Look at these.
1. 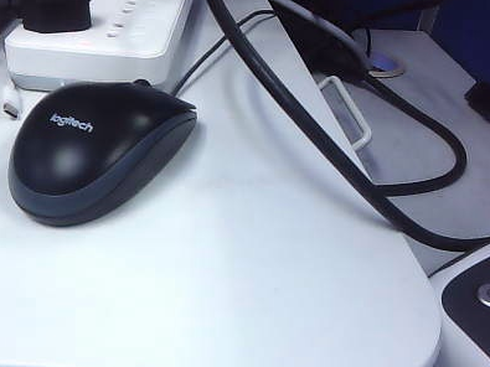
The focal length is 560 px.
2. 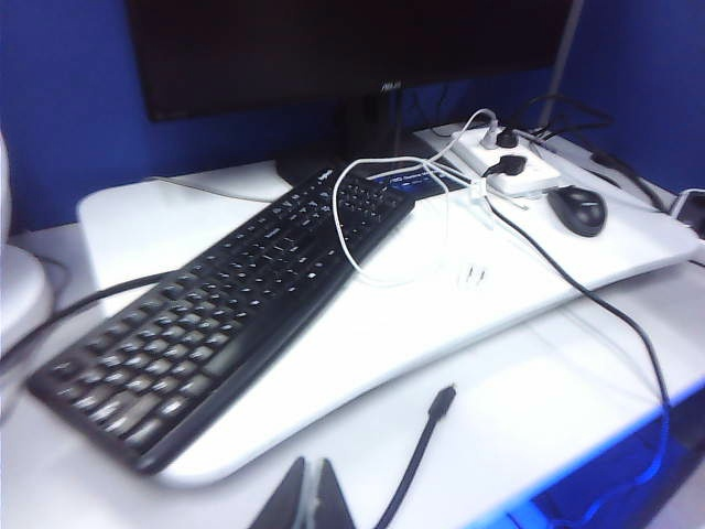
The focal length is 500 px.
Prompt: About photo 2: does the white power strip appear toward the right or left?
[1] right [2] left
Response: 1

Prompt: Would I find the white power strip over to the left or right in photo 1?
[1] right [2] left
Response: 2

